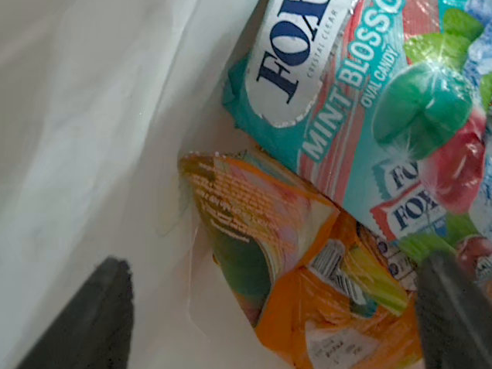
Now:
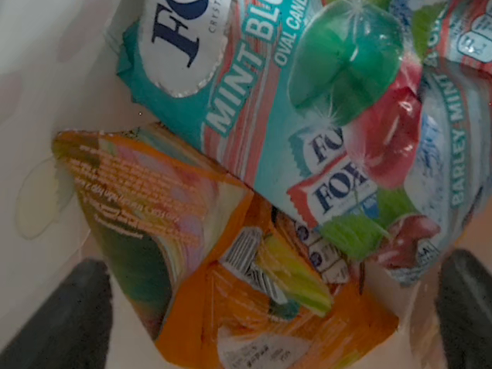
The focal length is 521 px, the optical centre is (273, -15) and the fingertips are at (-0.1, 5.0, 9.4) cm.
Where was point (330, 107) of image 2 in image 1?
[407, 144]
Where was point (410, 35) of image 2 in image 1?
[478, 93]
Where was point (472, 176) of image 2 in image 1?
out of view
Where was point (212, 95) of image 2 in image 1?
[307, 128]
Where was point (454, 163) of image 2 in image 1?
out of view
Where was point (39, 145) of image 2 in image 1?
[171, 162]
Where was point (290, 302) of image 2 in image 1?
[369, 303]
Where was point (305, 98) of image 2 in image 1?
[386, 135]
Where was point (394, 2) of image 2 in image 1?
[466, 67]
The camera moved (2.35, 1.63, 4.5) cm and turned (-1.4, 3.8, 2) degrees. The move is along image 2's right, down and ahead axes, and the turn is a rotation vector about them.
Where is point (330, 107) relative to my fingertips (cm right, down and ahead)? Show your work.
Same point in image 1: (407, 144)
Lens distortion: small
Corrected for the turn = (407, 144) rotated by (1.4, -3.8, -2) degrees = (375, 124)
Parallax in x = 375 - 330 = 45 px
Pixels from centre = 375 - 273 = 102 px
Depth = (focal length * move right - pixels from centre * move ahead) / parallax = (521 * 2.35 - 102 * 4.5) / 45 = (1224.35 - 459) / 45 = 765.35 / 45 = 17.0 cm
Right of the camera: about 1.9 cm
Down from the camera: about 3.7 cm
Offset = (right, down, depth) - fingertips = (1.9, 3.7, 17.0) - (-0.1, 5.0, 9.4) = (2.0, -1.3, 7.6) cm
Between the fingers? no
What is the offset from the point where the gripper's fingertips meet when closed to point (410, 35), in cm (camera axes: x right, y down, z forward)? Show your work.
Same point in image 1: (478, 93)
Lens distortion: small, but non-square pixels can throw off triangulation
Estimated depth: about 14.8 cm
Right of the camera = (x - centre x) * depth / focal length = (410 - 273) * 14.8 / 521 = 3.9 cm
Down from the camera = (y - centre y) * depth / focal length = (35 - (-15)) * 14.8 / 521 = 1.4 cm
Offset = (right, down, depth) - fingertips = (3.9, 1.4, 14.8) - (-0.1, 5.0, 9.4) = (4.0, -3.6, 5.4) cm
Between the fingers? no
